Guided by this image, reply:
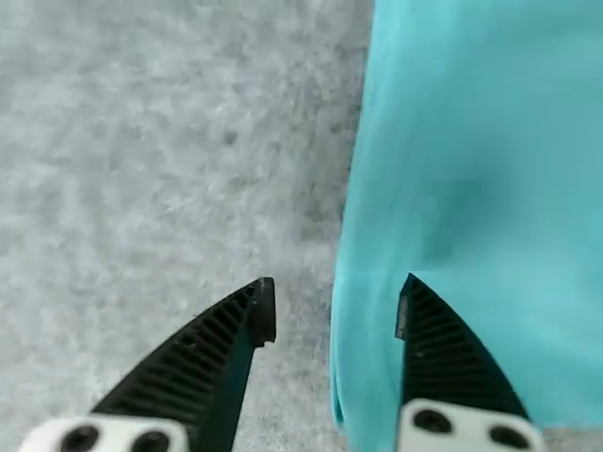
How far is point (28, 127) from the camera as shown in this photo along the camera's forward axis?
12.1 centimetres

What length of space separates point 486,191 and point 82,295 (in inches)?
5.40

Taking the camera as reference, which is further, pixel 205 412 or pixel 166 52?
pixel 166 52

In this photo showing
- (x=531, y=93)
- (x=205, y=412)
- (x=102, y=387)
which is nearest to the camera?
(x=205, y=412)

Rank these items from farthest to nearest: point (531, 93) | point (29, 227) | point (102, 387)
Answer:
point (102, 387) > point (29, 227) > point (531, 93)

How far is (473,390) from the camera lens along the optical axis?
3.21 inches

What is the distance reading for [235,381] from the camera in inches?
3.90

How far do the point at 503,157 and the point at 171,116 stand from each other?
0.09 meters

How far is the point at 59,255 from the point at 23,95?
2.11 inches

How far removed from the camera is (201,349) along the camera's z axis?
0.316 ft

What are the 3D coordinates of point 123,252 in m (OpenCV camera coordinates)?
(-0.056, 0.010, 0.144)

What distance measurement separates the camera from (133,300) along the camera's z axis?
0.508 ft

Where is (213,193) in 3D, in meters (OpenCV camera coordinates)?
(-0.024, -0.009, 0.132)

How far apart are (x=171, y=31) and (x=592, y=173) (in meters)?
0.12

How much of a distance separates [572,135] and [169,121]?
0.11 m

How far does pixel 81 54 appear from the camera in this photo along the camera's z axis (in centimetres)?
11.1

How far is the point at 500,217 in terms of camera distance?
0.12 meters

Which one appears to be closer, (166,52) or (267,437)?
(166,52)

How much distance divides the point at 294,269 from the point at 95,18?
93 millimetres

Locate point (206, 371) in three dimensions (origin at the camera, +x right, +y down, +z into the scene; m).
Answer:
(-0.018, 0.031, 0.090)

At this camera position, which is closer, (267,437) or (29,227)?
(29,227)

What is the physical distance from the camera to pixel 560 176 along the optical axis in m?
0.12

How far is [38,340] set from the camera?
0.543 ft
